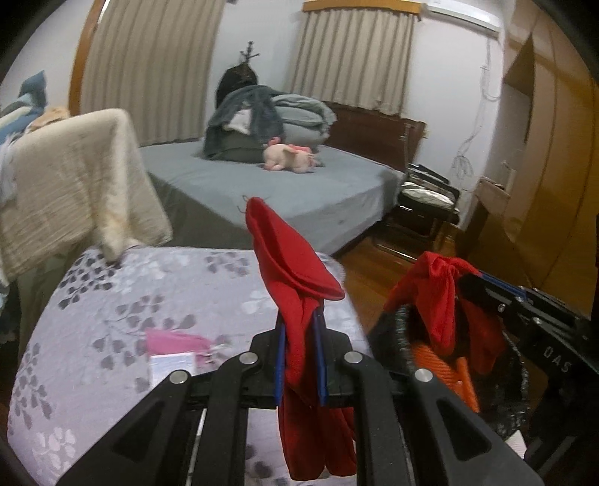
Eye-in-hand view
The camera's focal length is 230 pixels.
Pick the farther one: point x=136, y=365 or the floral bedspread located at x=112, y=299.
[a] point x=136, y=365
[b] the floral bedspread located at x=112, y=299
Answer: b
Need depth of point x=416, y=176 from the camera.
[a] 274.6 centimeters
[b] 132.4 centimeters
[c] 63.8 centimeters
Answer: b
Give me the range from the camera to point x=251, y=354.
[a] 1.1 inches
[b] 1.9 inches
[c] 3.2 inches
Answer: c
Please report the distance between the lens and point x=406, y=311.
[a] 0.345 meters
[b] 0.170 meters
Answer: a
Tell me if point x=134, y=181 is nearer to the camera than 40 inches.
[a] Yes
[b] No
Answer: a
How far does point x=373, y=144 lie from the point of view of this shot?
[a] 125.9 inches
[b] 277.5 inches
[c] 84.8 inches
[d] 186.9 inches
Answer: c
